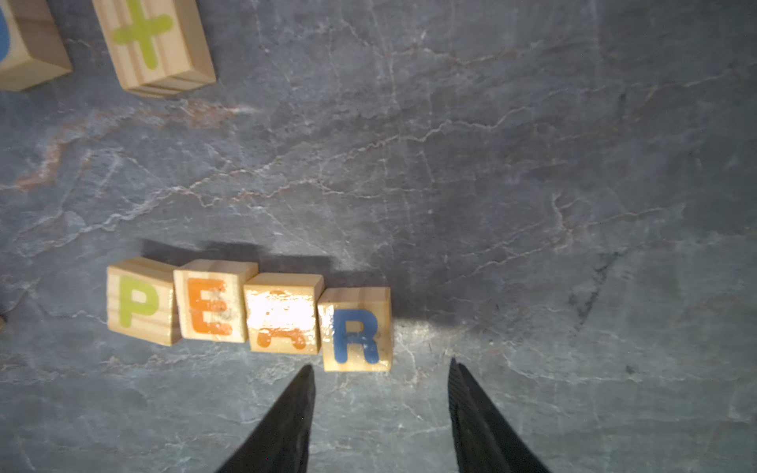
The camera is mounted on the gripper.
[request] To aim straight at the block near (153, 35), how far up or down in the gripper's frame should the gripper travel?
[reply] 10.4cm up.
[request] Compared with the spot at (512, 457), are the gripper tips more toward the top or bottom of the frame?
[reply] Top.
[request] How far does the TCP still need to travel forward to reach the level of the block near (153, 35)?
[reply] 4.8cm.
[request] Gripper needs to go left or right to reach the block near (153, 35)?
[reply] Left.
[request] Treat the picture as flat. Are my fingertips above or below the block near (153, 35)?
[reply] Below.
